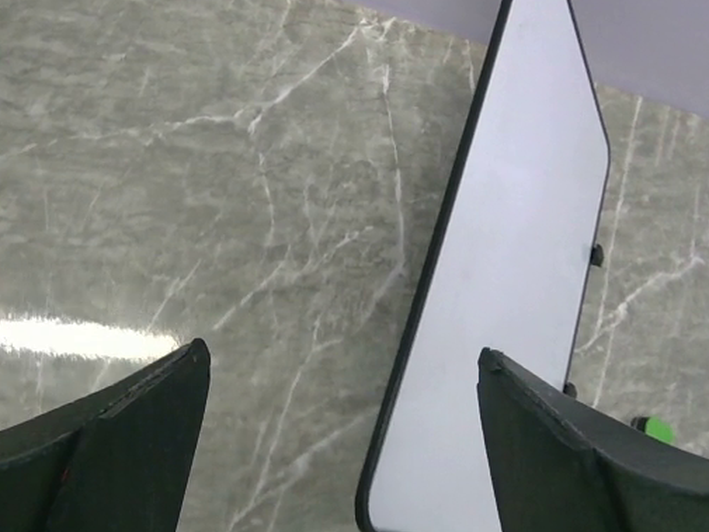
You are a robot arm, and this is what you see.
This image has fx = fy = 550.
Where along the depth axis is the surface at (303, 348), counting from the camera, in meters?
In camera coordinates, the surface at (303, 348) has a depth of 0.465 m.
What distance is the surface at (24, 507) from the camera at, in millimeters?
The surface at (24, 507) lies at roughly 69 mm from the camera.
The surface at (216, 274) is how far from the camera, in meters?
The camera sees the surface at (216, 274) at a depth of 0.455 m.
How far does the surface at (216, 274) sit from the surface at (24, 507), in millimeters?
The distance separating the surface at (24, 507) and the surface at (216, 274) is roughly 393 mm.
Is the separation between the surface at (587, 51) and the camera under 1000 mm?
yes
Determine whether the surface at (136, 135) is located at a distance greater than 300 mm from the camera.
yes
